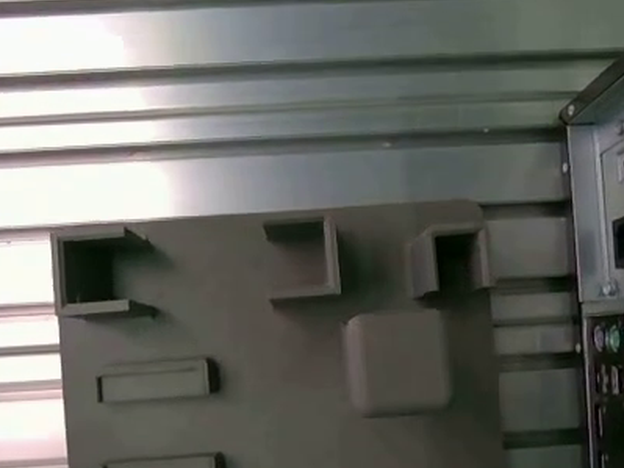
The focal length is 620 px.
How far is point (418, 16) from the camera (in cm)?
32.4
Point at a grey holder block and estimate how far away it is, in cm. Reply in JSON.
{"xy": [85, 252], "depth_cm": 28.9}
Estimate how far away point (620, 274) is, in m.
0.295
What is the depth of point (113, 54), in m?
0.320
